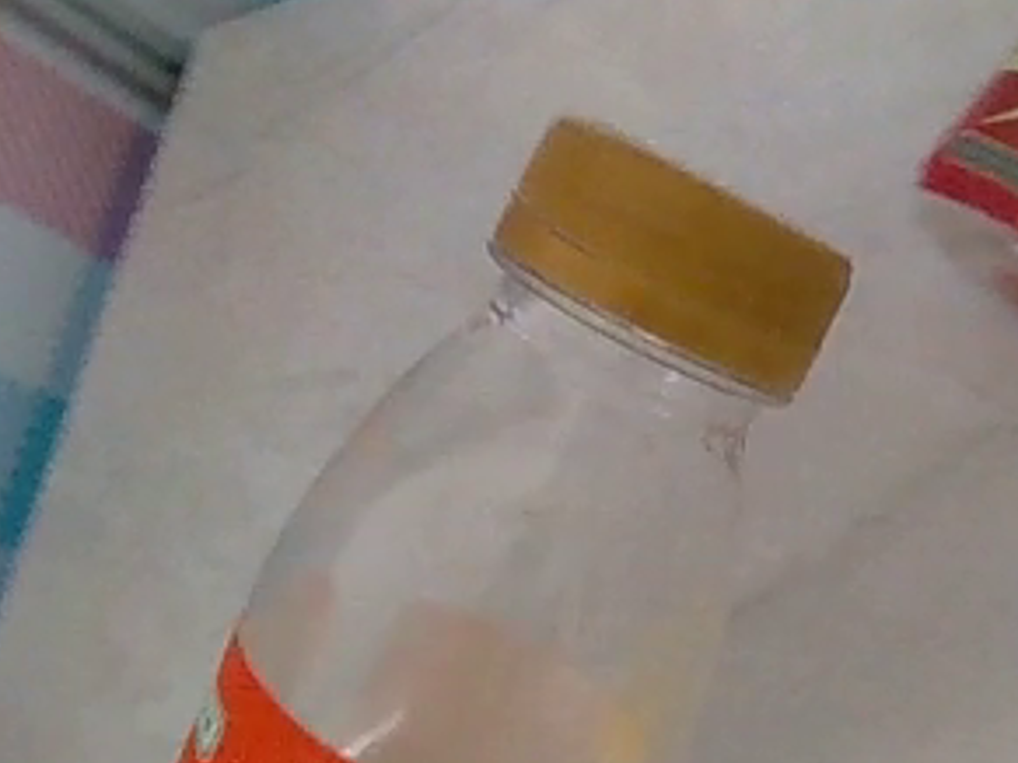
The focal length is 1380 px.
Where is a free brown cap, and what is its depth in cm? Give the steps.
Location: (669, 250)
Opposite edges: (517, 183), (821, 343)
Span in the image = sqrt((821 - 517)^2 + (343 - 183)^2) = 344 px
Physical span: about 3.9 cm
Depth = focal length * physical span / span in the image = 1380 * 3.9 / 344 = 15.6 cm
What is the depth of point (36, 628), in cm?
64.9
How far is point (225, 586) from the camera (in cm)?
57.1
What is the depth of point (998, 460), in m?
0.382
